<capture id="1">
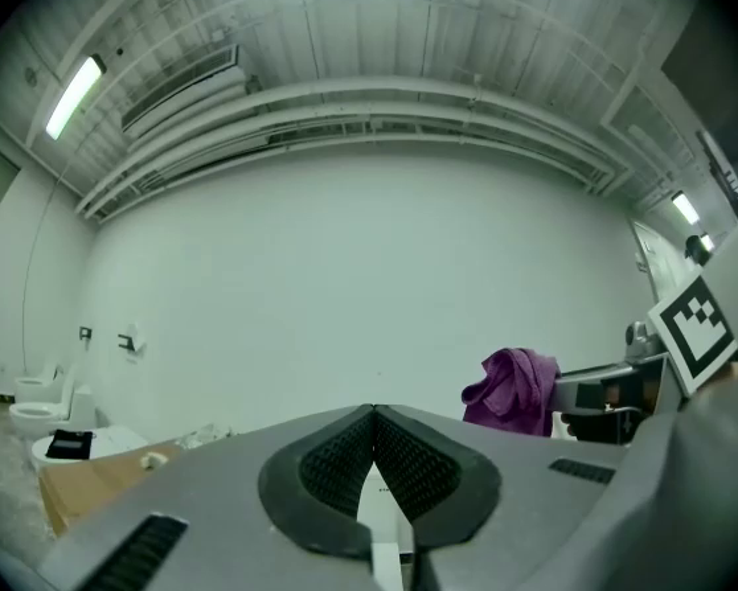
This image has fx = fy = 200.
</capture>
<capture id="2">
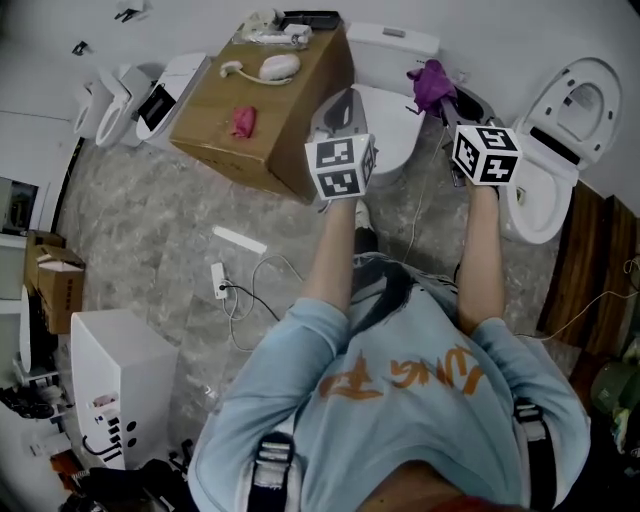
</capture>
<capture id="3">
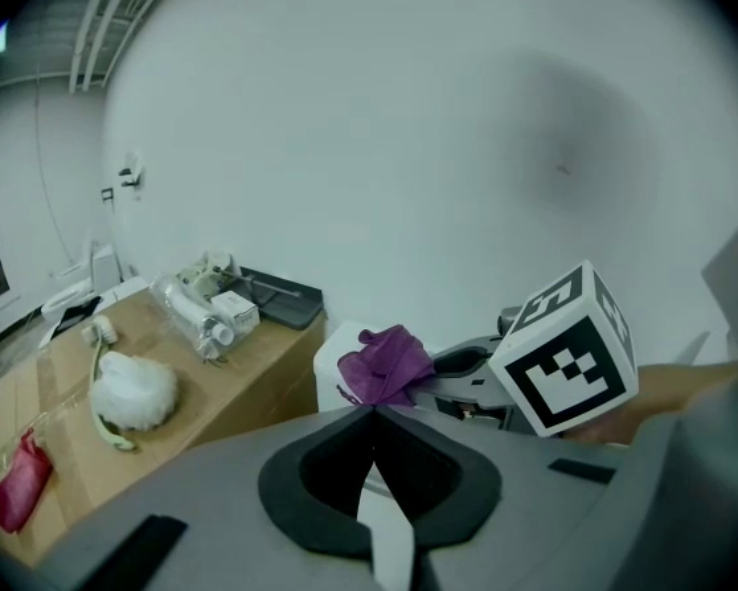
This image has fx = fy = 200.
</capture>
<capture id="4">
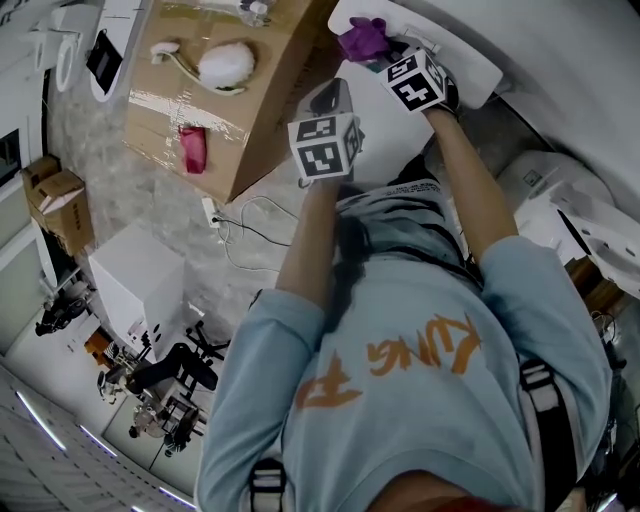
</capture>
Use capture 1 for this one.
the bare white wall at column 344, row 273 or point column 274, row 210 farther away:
point column 274, row 210
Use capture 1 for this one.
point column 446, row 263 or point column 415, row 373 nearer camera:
point column 415, row 373
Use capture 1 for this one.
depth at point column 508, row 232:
110 centimetres
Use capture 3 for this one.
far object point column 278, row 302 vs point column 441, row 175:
point column 278, row 302
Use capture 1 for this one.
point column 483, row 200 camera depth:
119 centimetres
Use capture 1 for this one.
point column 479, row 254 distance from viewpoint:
105 centimetres
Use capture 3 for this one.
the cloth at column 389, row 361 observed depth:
18 centimetres
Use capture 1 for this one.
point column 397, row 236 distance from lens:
110 centimetres
